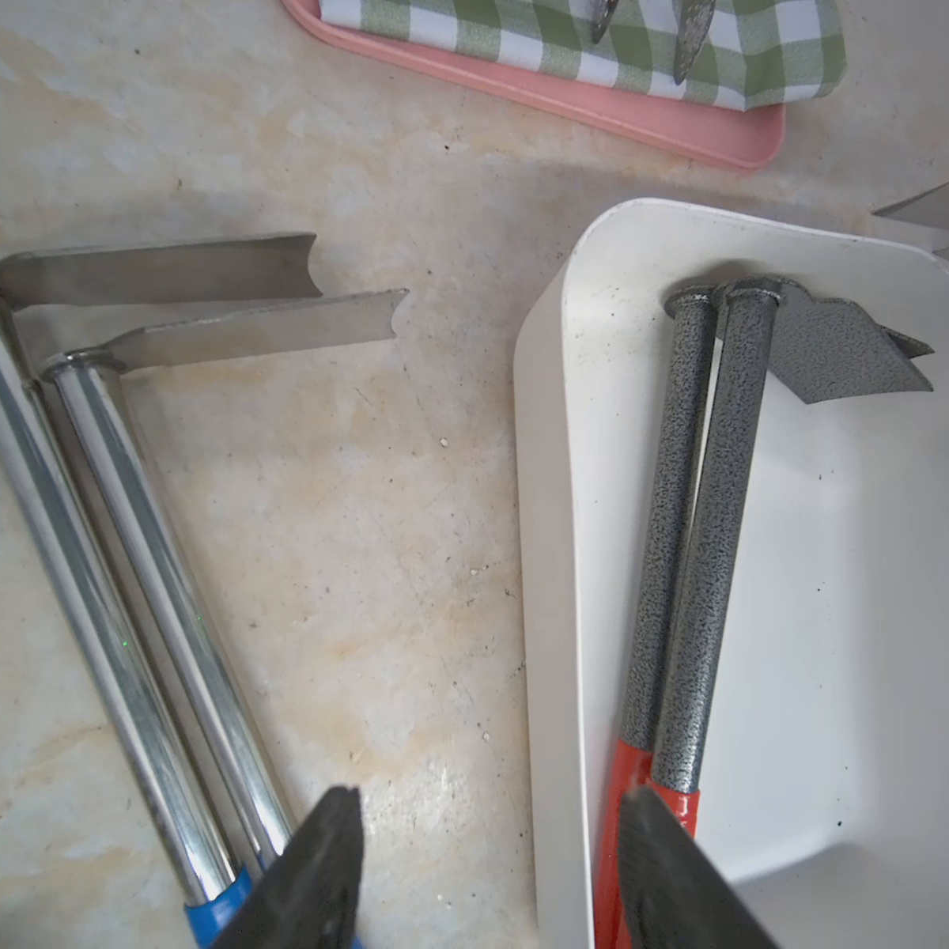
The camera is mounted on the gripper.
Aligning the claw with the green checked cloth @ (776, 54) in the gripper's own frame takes 19 cm right and 17 cm up.
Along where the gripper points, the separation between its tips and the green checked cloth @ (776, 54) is 34 cm.
